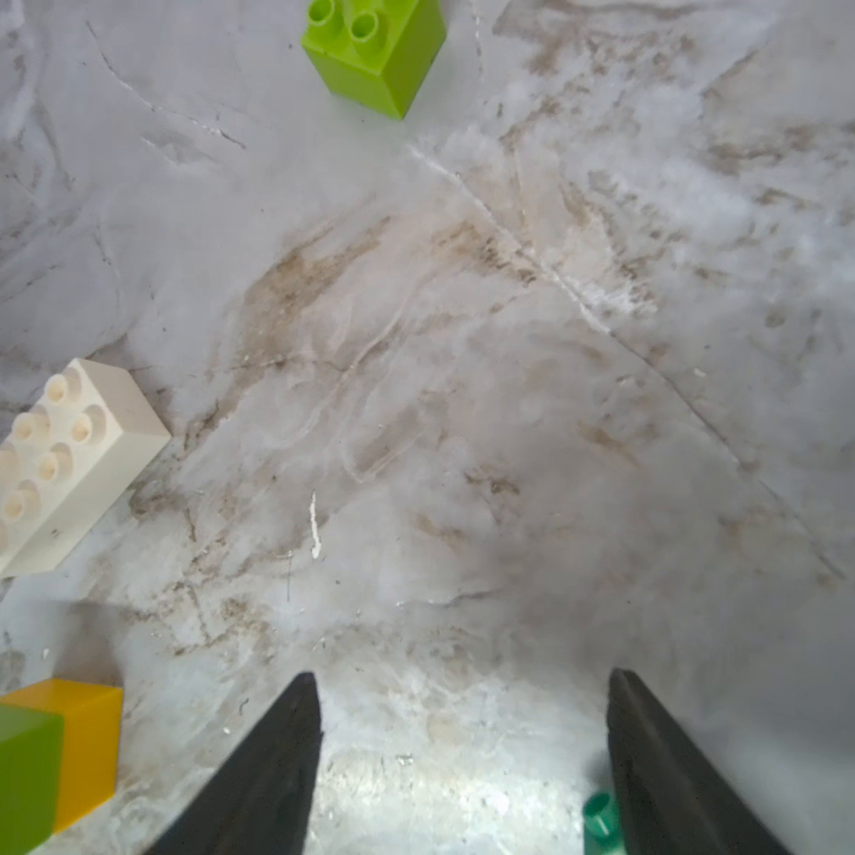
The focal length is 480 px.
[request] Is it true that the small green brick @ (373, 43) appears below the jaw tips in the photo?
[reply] No.
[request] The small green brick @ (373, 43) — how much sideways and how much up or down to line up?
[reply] It needs 0.028m to the left and 0.118m up.
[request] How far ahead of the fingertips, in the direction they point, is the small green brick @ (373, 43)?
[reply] Approximately 0.107m.
